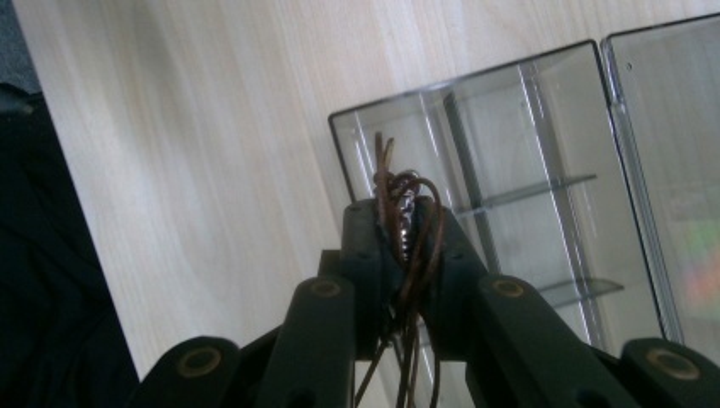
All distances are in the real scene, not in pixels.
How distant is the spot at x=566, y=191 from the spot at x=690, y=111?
82 millimetres
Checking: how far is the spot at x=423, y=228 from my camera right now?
90 millimetres
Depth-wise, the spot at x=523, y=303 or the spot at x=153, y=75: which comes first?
The spot at x=523, y=303
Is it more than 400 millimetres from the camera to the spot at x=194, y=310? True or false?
False
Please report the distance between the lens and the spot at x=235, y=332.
217 millimetres
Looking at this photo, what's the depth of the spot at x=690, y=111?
206 millimetres
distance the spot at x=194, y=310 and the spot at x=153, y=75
135 millimetres
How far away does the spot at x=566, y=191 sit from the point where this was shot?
209 millimetres
